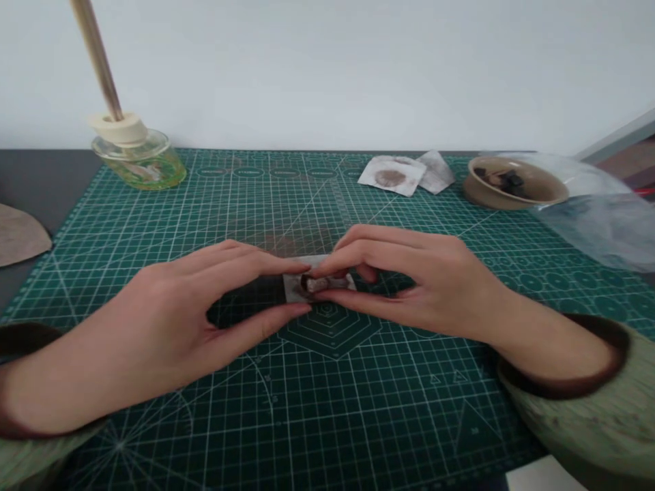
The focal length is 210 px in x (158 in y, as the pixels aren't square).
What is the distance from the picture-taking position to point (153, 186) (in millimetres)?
216

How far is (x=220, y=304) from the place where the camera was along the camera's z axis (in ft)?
0.549

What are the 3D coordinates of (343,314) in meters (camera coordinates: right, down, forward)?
(0.013, 0.078, 0.184)

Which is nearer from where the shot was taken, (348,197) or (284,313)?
(284,313)

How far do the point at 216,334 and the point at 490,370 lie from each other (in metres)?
0.210

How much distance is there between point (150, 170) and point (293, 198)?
6.12 inches

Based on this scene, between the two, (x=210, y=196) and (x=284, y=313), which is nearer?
(x=284, y=313)

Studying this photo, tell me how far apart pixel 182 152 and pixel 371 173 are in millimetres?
260

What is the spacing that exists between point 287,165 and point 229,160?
3.15 inches

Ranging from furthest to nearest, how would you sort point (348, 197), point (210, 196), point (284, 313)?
point (348, 197), point (210, 196), point (284, 313)

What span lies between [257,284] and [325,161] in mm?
256

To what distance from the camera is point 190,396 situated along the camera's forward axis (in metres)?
0.130

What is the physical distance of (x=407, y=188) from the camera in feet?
0.974

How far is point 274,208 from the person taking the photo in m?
0.244

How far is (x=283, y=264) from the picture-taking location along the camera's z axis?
137 mm

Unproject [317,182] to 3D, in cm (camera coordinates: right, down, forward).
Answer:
(-1.5, -11.1, 28.5)

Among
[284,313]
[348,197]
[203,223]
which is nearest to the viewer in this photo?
[284,313]

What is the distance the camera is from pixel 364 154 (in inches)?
13.64

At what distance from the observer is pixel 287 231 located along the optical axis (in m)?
0.227

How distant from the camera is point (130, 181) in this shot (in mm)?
204

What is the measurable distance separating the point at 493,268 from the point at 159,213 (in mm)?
359

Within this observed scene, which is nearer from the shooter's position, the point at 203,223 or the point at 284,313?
the point at 284,313

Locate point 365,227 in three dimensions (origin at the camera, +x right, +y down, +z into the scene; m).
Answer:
(0.025, -0.016, 0.146)
